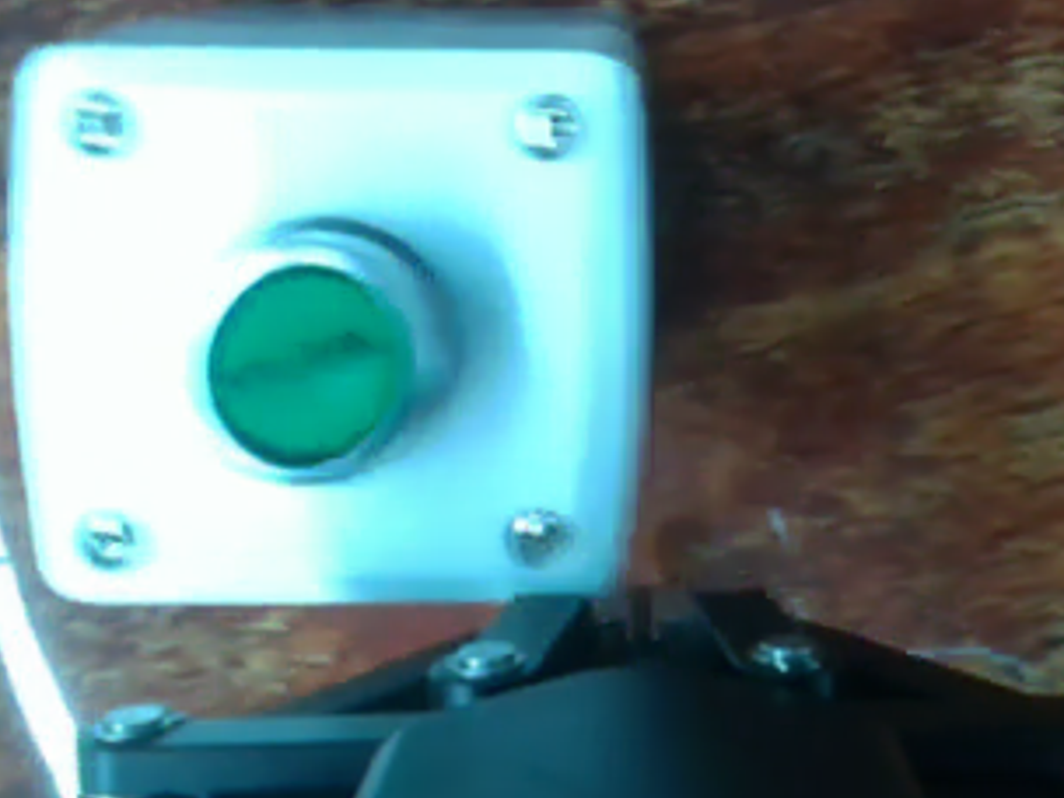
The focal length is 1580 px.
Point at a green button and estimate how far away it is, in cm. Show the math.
Position in the image: (309, 372)
Edge pixels: (237, 440), (380, 296)
Span in the image = sqrt((380 - 237)^2 + (440 - 296)^2) = 203 px
True span: about 2.3 cm
Depth = focal length * true span / span in the image = 1580 * 2.3 / 203 = 17.9 cm
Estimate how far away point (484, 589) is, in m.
0.196
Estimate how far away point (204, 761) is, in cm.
11.2
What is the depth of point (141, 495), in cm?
19.2
